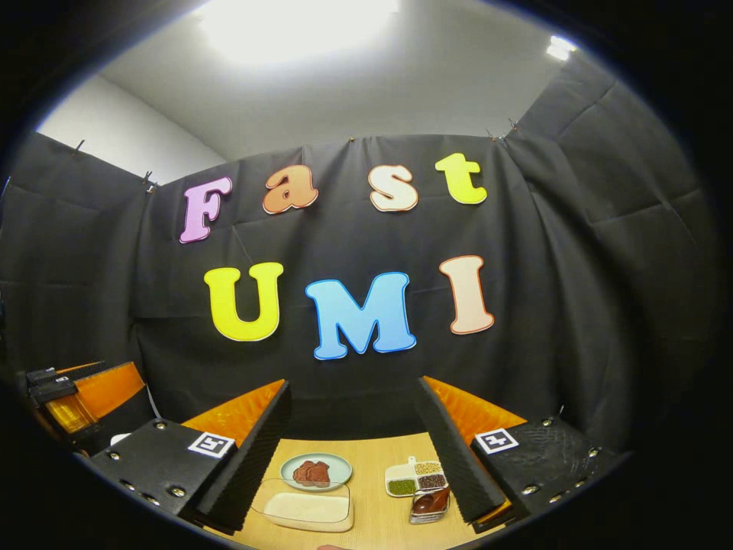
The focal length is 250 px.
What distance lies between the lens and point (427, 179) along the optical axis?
96.4cm

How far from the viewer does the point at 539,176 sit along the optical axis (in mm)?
804

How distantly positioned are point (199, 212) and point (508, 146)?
5.057 feet

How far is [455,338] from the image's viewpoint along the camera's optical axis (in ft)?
2.601

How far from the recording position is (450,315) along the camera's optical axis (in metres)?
0.813

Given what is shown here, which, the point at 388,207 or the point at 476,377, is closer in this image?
the point at 476,377

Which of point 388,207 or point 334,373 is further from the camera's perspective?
point 388,207

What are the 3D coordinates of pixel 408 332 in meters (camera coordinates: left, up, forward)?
(-0.145, -0.220, 0.802)

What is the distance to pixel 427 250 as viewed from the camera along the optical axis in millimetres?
870

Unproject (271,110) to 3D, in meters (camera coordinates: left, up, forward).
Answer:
(0.815, 1.683, 1.607)

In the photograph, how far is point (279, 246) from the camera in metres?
0.840

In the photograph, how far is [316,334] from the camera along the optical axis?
0.792 metres

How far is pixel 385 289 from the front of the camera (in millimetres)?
832

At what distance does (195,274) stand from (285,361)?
1.707 ft

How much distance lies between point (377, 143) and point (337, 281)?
789mm

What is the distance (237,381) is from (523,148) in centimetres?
171.1

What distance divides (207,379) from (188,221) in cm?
74.5

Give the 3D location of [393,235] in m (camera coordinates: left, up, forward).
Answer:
(-0.099, 0.162, 0.879)

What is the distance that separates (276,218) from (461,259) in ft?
2.337

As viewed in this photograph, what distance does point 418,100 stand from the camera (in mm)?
1555
